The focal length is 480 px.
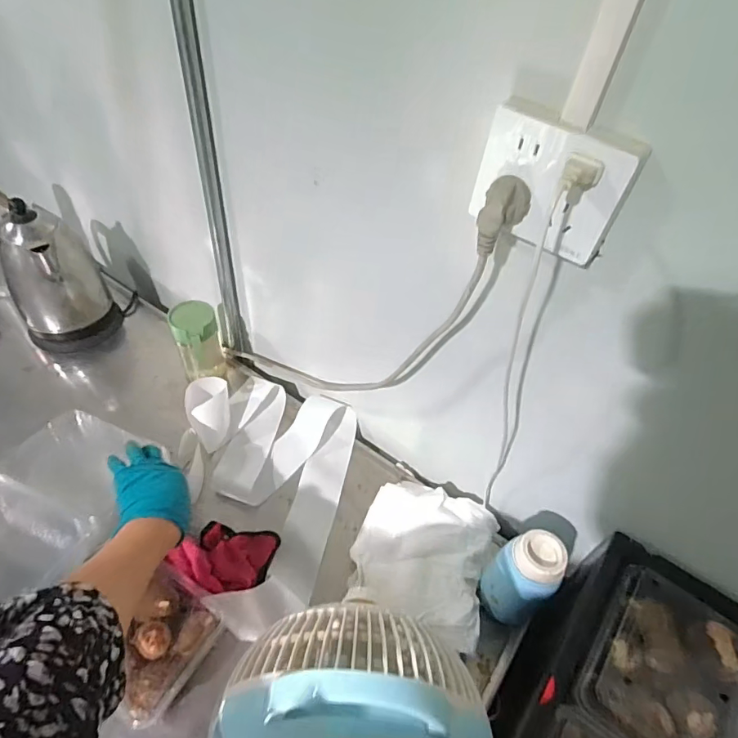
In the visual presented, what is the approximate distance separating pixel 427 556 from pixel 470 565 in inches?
2.11

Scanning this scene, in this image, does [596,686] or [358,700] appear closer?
[358,700]

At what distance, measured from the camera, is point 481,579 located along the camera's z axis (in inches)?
23.13

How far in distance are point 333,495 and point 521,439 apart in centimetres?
27.4

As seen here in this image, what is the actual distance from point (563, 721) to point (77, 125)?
103.5cm

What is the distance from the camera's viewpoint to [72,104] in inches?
30.88

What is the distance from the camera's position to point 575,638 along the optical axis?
44.5cm

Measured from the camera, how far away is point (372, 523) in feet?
2.06

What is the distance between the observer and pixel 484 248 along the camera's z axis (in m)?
0.40

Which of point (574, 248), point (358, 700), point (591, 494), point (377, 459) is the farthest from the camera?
point (377, 459)

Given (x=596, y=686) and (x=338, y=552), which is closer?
(x=596, y=686)

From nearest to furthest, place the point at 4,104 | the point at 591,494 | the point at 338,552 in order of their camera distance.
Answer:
the point at 591,494 → the point at 338,552 → the point at 4,104

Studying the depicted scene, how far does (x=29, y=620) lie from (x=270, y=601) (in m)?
0.23

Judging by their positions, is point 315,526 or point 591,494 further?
point 315,526

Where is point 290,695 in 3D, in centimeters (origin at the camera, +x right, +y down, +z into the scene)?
(-5.1, 21.4, 29.6)

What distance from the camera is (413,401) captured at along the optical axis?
2.254 feet

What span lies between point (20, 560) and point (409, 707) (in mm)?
556

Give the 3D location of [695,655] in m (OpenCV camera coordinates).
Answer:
(0.317, 0.278, 0.450)

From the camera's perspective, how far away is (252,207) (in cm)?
65.0

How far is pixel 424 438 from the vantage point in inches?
27.83

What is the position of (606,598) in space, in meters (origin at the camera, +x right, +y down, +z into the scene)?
(0.241, 0.234, 0.474)

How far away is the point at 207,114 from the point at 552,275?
1.430 ft

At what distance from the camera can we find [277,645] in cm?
35.2
